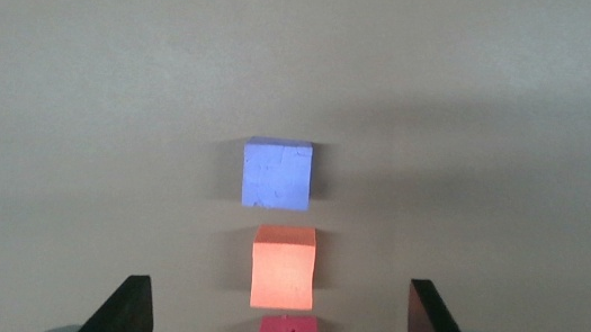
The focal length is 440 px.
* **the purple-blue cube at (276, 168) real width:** 6.2 centimetres.
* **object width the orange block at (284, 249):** 5.8 centimetres.
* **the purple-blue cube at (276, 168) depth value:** 40.0 centimetres.
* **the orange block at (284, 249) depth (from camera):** 41.2 centimetres.
